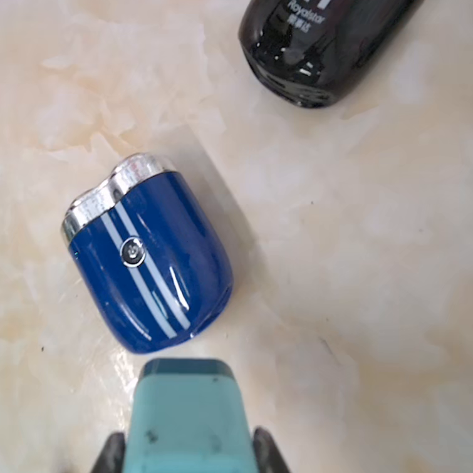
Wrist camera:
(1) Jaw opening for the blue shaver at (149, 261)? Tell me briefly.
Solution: Close to 5 cm.
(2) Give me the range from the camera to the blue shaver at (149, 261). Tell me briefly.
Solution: Roughly 16 cm from the viewpoint.
